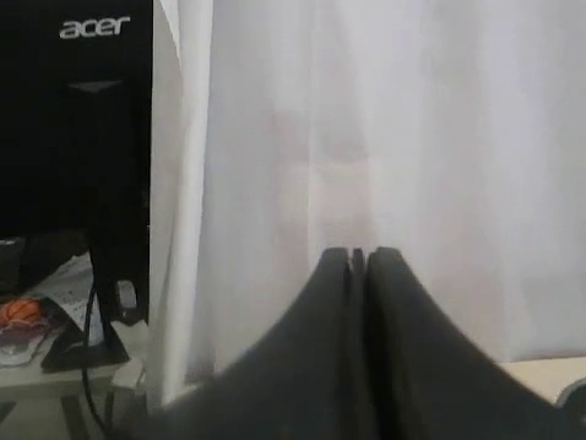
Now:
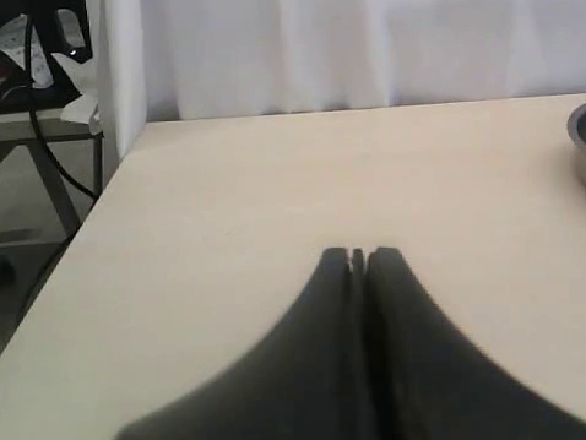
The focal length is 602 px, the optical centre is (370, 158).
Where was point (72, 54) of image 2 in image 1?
[124, 316]
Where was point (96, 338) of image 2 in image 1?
out of view
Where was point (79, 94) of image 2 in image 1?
[128, 358]
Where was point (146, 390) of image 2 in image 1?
out of view
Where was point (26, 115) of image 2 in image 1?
[78, 375]
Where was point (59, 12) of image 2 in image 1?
[119, 284]
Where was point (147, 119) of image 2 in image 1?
[186, 381]
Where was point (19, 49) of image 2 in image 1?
[75, 305]
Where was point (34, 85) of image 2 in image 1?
[89, 343]
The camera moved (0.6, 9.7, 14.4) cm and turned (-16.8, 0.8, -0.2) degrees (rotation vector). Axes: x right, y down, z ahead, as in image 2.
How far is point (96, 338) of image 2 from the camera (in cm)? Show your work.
Same point in image 1: out of view, so can't triangulate
Depth by eye ≈ 39.2 cm
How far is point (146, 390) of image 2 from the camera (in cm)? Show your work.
Same point in image 1: out of view, so can't triangulate
Depth by eye ≈ 35.4 cm
